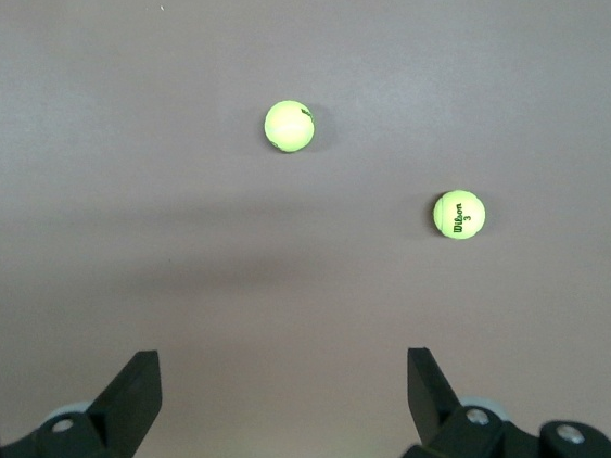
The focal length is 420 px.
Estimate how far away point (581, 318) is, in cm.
63.8
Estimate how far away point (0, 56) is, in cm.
59.9
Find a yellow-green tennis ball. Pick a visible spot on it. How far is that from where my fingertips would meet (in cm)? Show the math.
Where the fingertips would meet: pixel (284, 356), depth ~ 16.4 cm
Yellow-green tennis ball: pixel (289, 126), depth ~ 54.6 cm
Ahead = object depth - fingertip depth = 54.6 - 16.4 = 38.2 cm
Right of the fingertips ~ -1.9 cm
Down from the fingertips ~ -16.0 cm
Total distance = sqrt(ahead**2 + right**2 + down**2) = sqrt(38.2**2 + (-1.9)**2 + (-16.0)**2) = 41.5 cm
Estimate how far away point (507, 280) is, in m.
0.63
